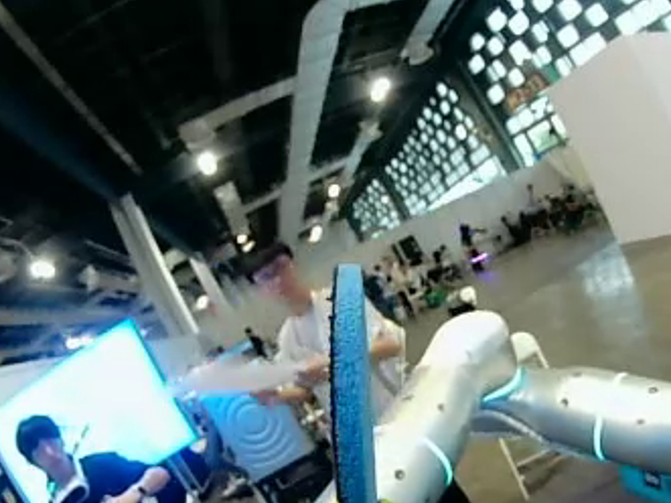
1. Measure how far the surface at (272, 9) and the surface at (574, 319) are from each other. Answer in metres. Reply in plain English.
The real-world distance between the surface at (272, 9) and the surface at (574, 319) is approximately 5.19 metres.
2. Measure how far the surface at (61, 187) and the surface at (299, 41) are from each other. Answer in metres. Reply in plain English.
The real-world distance between the surface at (61, 187) and the surface at (299, 41) is approximately 3.95 metres.
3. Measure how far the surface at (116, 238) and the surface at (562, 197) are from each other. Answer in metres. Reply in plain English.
The real-world distance between the surface at (116, 238) and the surface at (562, 197) is approximately 8.10 metres.
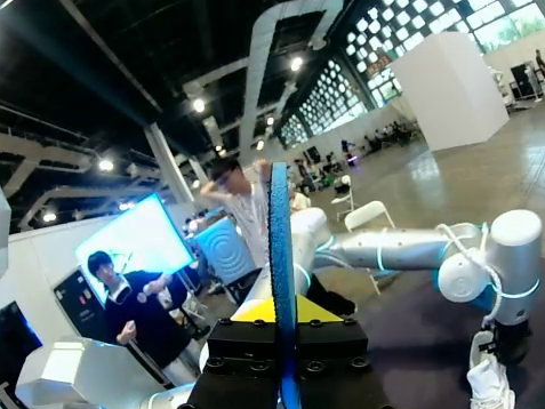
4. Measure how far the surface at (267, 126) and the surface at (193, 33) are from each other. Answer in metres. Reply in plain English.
The real-world distance between the surface at (267, 126) and the surface at (193, 33) is approximately 4.16 metres.
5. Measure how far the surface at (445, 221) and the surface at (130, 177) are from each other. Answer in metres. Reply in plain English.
The real-world distance between the surface at (445, 221) and the surface at (130, 177) is approximately 7.99 metres.
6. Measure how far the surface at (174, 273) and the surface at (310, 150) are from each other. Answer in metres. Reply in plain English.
The real-world distance between the surface at (174, 273) and the surface at (310, 150) is approximately 6.41 metres.
